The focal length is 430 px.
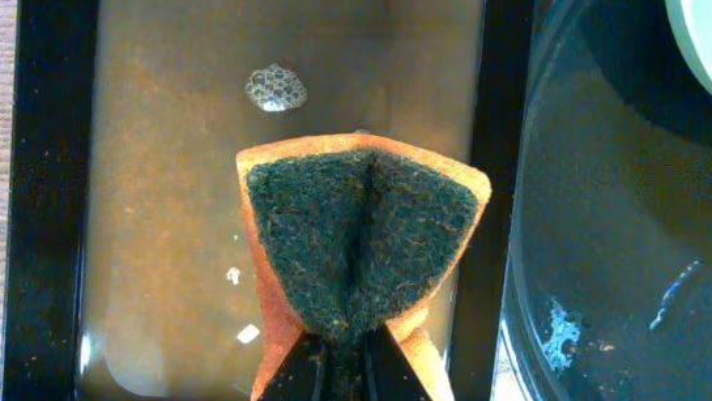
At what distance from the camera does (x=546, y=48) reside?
0.190 m

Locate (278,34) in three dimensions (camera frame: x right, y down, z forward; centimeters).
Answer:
(-3.5, -7.5, 18.8)

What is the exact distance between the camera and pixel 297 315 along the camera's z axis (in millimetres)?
83

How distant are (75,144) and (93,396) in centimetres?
11.8

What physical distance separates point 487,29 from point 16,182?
0.200 metres

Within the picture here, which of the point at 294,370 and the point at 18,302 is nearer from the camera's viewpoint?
the point at 294,370

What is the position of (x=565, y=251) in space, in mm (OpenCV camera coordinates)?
(99, 24, 204)

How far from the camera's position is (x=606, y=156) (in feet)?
0.661

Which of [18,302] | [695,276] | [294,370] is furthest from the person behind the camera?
[695,276]

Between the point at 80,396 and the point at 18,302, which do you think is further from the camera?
the point at 80,396

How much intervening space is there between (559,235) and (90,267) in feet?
0.720

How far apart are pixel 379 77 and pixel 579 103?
3.71 inches

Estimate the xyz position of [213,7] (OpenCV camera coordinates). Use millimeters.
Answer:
(-64, -87, 185)

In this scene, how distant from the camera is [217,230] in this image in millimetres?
195

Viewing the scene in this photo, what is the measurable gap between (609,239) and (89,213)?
243 millimetres

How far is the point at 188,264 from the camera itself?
0.195m

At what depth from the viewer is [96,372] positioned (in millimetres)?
197

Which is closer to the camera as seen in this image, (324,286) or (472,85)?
(324,286)

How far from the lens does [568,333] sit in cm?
20.8

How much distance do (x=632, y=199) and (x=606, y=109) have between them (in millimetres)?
45

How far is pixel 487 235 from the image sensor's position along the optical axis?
0.592ft

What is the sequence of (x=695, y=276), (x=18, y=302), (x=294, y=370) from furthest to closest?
(x=695, y=276) → (x=18, y=302) → (x=294, y=370)

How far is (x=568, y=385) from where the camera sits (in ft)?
0.690
